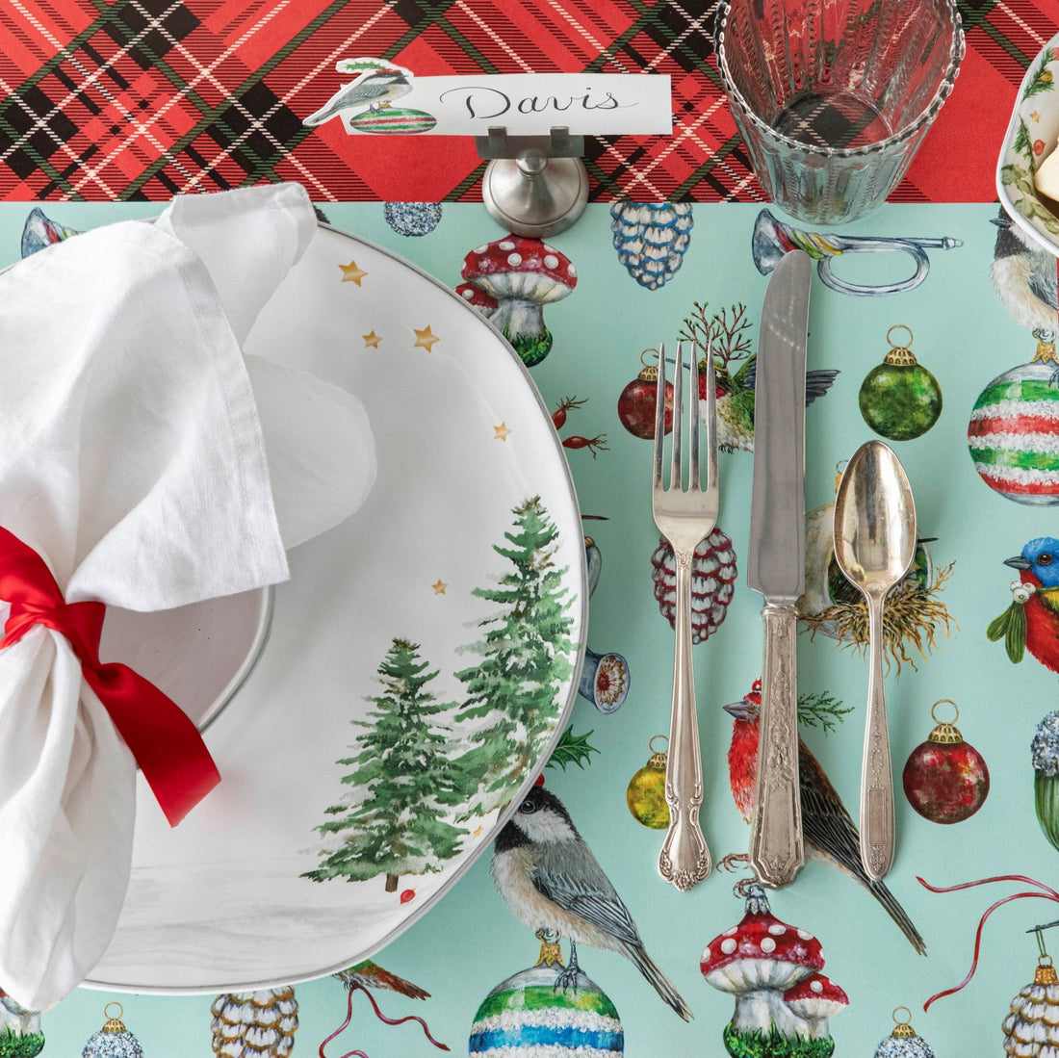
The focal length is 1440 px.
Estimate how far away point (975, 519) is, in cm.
54.4
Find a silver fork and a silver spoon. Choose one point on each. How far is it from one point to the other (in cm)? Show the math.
Silver fork: pixel (685, 537), depth ~ 53.2 cm
Silver spoon: pixel (876, 574), depth ~ 52.9 cm
Offset in the image plane ~ 7.1 cm
Depth offset = 53.2 - 52.9 = 0.3 cm
Straight-line distance = sqrt(offset in the image plane**2 + depth offset**2) = sqrt(7.1**2 + 0.3**2) = 7.1 cm
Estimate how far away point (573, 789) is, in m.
0.529
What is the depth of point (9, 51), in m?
0.591
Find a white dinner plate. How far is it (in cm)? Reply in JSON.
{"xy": [350, 628], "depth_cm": 52.4}
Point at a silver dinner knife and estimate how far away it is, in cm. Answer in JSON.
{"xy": [779, 562], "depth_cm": 52.5}
